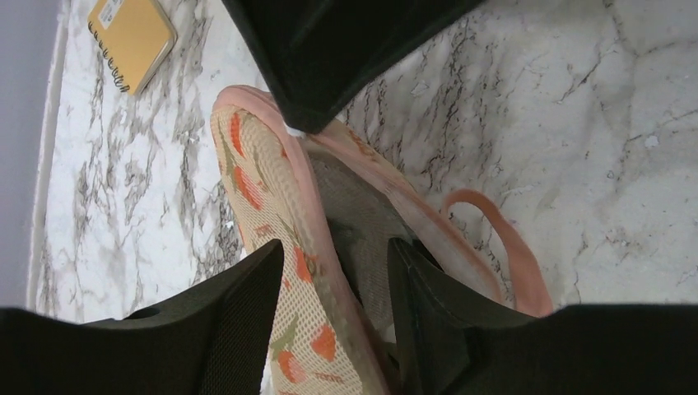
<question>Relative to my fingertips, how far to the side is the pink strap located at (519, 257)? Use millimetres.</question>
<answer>104 mm to the right</answer>
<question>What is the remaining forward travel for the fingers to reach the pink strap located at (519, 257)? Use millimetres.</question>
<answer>Approx. 25 mm</answer>
